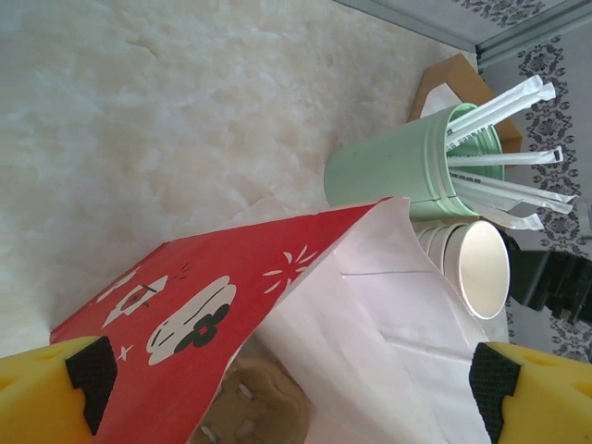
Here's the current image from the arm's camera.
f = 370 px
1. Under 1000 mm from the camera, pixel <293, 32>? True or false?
true
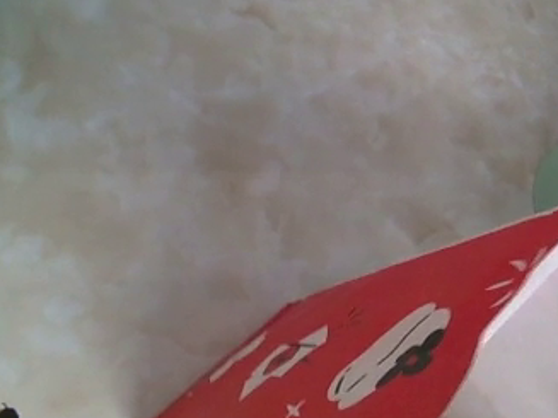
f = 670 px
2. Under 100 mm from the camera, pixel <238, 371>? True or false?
false
